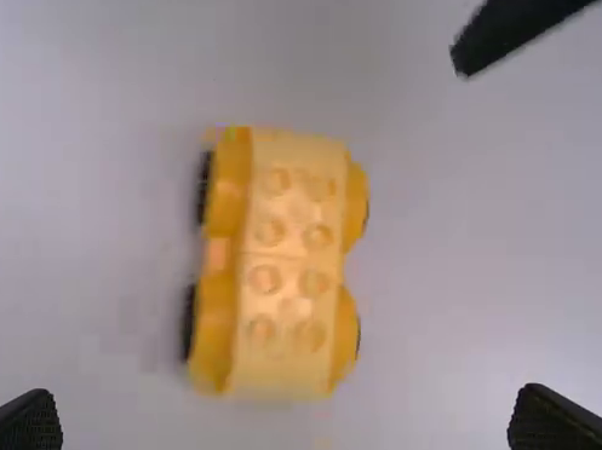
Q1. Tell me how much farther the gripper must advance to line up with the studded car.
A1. ~59 mm

